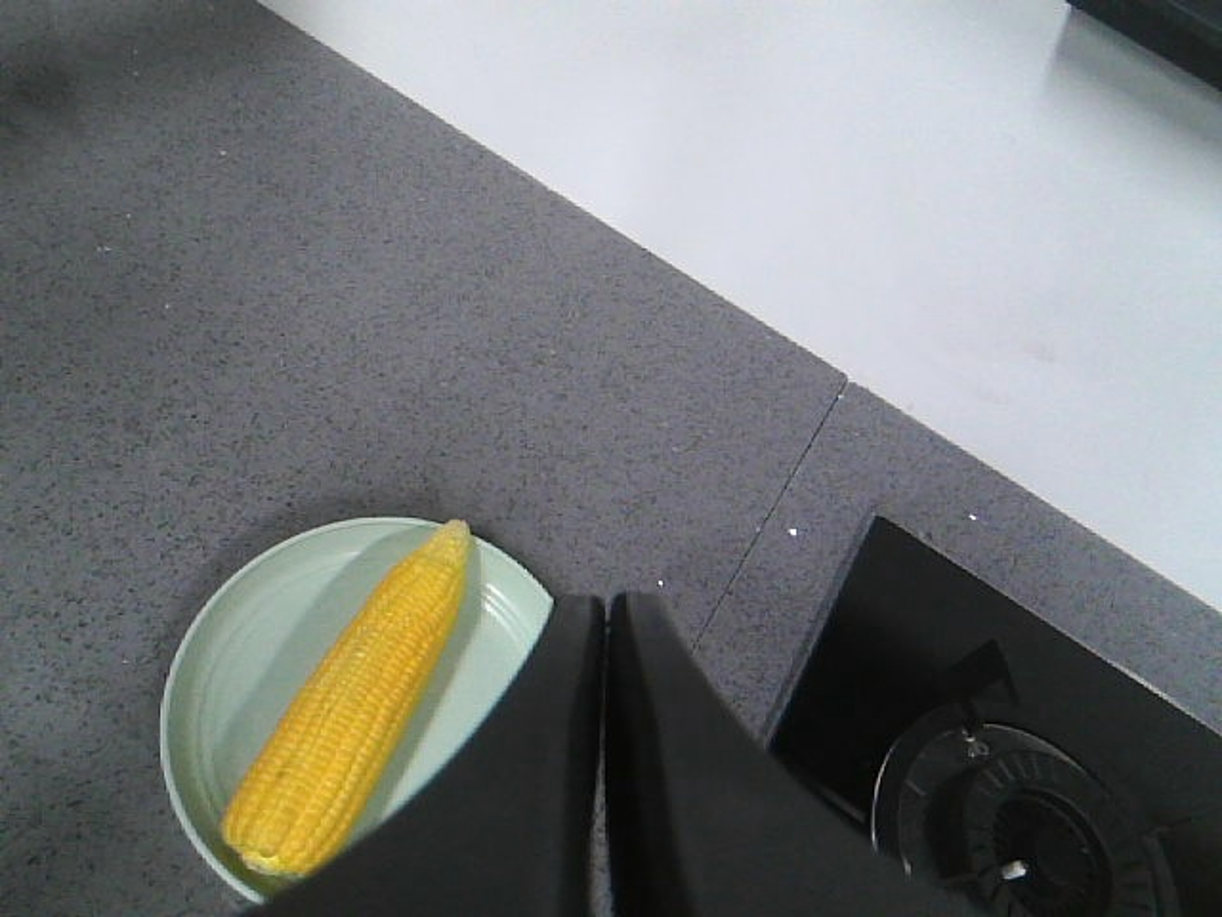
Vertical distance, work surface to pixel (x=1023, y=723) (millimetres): 19
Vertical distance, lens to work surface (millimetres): 464
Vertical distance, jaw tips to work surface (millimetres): 355
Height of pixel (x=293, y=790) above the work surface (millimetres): 35
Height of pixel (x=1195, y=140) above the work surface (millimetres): 261
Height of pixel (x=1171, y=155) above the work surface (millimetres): 249
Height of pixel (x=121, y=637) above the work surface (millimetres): 0
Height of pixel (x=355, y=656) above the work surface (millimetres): 37
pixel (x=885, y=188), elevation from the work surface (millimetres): 147
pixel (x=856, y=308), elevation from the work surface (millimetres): 58
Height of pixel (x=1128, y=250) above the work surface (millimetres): 193
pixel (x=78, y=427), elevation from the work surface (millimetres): 0
